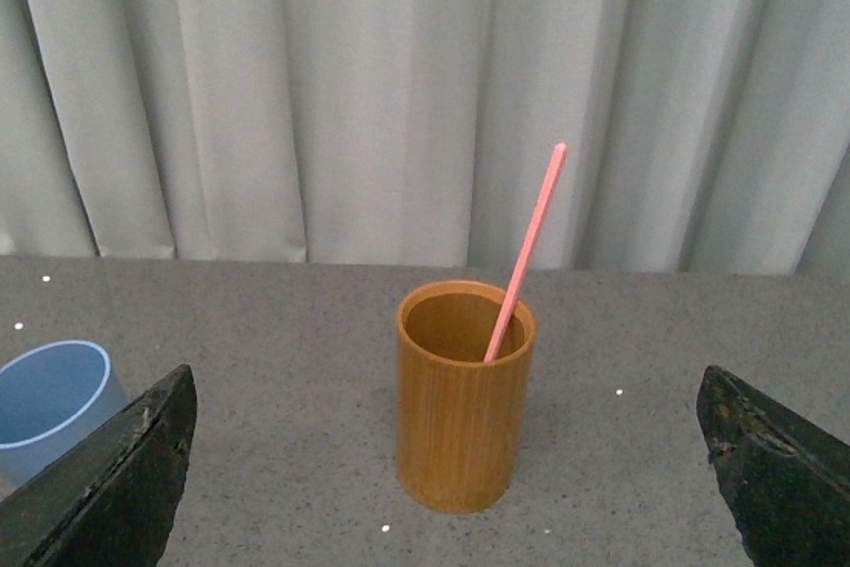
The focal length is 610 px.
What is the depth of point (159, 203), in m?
0.633
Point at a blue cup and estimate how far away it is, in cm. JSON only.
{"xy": [39, 403], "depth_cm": 37.8}
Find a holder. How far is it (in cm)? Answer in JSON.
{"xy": [464, 398], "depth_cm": 34.3}
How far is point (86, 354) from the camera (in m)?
0.372
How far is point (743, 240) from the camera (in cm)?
66.0
